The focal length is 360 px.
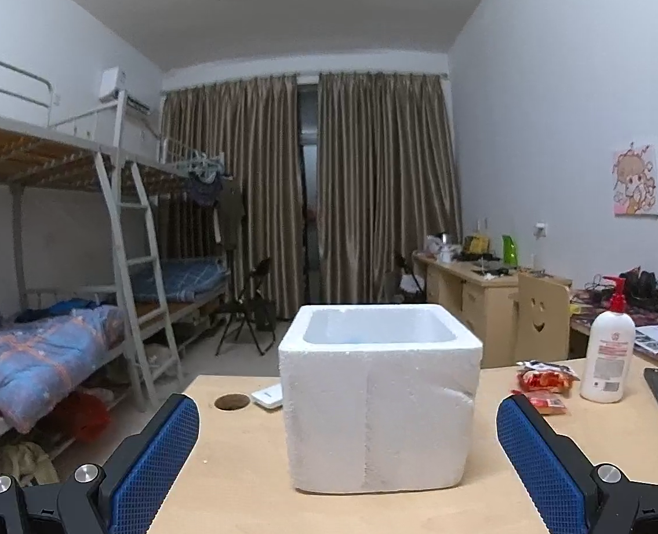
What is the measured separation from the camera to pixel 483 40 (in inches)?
91.39

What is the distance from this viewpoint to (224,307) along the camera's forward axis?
2903mm

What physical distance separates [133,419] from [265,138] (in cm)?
283.1

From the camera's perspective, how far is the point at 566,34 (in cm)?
126.1

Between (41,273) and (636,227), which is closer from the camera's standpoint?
(636,227)

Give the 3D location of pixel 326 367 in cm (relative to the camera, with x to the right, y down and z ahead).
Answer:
(-0.2, 7.7, 26.8)

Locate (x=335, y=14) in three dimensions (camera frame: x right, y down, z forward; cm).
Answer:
(2.5, -230.9, 265.6)

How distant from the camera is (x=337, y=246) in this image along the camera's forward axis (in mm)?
3476

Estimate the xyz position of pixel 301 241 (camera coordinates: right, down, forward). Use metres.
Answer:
(-0.275, -0.249, 3.528)

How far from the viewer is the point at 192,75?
3408mm

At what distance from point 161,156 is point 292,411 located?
151.70 inches

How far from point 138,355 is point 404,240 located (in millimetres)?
2653

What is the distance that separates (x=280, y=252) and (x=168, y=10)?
2615 mm

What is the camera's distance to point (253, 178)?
3.468 m

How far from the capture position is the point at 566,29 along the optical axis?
124.6 cm

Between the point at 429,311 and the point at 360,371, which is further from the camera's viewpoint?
the point at 429,311

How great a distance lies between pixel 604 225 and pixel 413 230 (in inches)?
87.71

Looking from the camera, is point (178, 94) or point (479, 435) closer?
point (479, 435)

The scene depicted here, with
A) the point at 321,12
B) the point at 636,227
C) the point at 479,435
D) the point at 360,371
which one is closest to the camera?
the point at 360,371

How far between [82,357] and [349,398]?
1.234m

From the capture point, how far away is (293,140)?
3432 mm

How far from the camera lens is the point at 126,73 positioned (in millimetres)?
2688

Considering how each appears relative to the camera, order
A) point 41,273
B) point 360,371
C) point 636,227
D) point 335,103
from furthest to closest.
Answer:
point 335,103 > point 41,273 > point 636,227 > point 360,371
